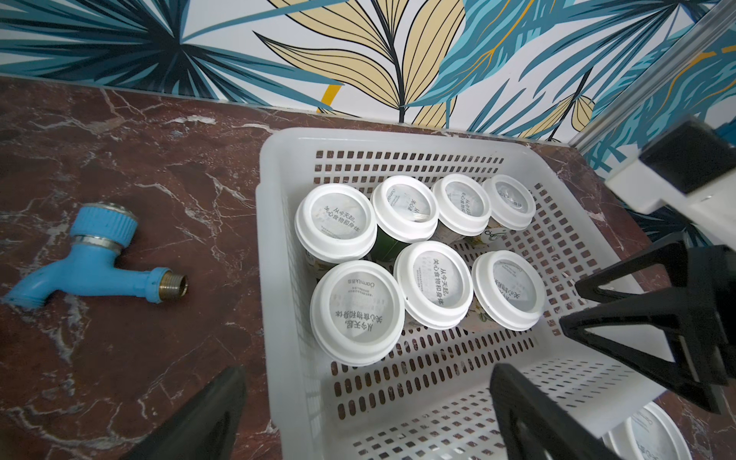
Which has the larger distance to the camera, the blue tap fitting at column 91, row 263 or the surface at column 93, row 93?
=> the surface at column 93, row 93
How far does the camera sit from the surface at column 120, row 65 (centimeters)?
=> 33.3 centimeters
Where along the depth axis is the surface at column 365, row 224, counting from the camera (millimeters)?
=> 231 millimeters
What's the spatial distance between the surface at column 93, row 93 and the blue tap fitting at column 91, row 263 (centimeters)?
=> 23.9 centimeters
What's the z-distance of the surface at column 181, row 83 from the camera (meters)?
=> 0.367 meters
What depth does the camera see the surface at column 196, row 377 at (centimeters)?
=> 20.6 centimeters
